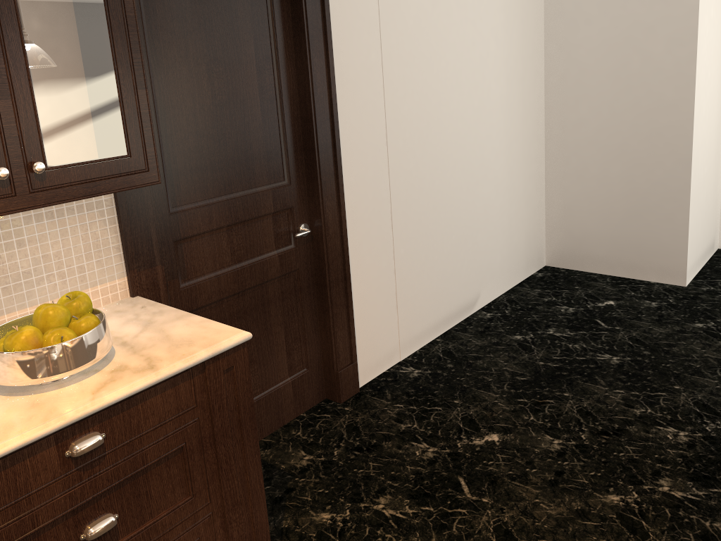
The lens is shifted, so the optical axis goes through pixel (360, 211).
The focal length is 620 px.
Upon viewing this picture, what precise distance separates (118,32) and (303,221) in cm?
137

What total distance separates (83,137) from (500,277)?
329 centimetres

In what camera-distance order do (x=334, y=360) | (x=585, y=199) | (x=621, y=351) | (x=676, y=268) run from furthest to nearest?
1. (x=585, y=199)
2. (x=676, y=268)
3. (x=621, y=351)
4. (x=334, y=360)

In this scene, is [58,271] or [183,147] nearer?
[58,271]

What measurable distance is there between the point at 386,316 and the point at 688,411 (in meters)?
1.52

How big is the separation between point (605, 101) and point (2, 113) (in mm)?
3951

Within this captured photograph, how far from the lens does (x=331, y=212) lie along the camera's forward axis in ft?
9.82

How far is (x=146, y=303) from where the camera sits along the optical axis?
2138mm

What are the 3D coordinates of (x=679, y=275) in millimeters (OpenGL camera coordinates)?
(2248, -446, -4377)

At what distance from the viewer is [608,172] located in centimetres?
454

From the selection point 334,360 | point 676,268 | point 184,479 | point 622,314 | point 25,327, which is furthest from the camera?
point 676,268

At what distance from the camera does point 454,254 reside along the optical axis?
12.9 feet

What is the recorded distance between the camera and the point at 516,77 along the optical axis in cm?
435

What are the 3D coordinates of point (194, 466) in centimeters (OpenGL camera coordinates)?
(-47, -72, -176)

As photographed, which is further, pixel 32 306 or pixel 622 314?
pixel 622 314

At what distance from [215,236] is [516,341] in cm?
200

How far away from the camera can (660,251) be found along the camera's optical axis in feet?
14.5

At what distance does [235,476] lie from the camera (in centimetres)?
187

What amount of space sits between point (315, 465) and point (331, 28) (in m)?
1.94

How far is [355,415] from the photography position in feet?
9.97

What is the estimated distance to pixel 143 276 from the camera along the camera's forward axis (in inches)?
88.6

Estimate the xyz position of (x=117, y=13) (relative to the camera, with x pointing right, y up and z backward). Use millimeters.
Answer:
(-698, 568, -1784)

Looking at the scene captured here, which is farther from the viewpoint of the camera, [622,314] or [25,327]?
[622,314]
